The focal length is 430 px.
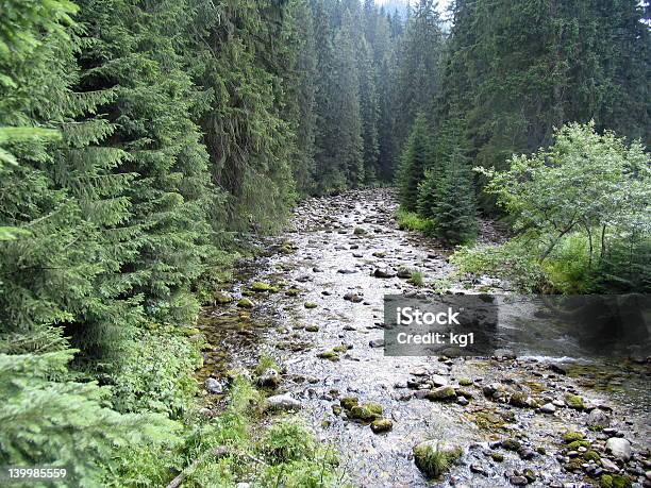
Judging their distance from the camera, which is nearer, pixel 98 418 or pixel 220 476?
pixel 98 418

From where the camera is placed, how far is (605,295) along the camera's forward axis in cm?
884

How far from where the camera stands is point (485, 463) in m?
4.75

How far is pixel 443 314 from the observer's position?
954cm

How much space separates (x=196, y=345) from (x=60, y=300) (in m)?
3.79

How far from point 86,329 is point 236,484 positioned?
2.20 metres

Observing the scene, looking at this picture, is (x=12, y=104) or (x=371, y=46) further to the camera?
(x=371, y=46)

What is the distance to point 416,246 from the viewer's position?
1620 cm

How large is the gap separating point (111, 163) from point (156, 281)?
191 centimetres

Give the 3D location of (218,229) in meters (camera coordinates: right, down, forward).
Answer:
(-2.72, -0.38, 10.87)

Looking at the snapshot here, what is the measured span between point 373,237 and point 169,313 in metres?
11.7

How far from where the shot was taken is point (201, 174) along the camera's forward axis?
8.27 m

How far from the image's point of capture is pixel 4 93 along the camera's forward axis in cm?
288

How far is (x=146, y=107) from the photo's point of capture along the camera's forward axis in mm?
6340

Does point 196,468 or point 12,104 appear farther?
point 196,468

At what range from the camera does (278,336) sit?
8094 mm

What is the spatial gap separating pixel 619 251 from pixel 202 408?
8.35 m

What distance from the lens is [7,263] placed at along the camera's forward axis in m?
3.22

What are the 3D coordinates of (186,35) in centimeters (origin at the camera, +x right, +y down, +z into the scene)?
(-325, -489, 1000)

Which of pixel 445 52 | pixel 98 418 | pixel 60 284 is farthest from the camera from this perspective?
pixel 445 52

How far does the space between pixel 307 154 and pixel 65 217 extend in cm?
2595

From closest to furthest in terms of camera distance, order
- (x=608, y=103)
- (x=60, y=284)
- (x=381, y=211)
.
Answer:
1. (x=60, y=284)
2. (x=608, y=103)
3. (x=381, y=211)

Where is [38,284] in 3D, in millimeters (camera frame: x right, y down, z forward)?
(-2279, 321, 3393)
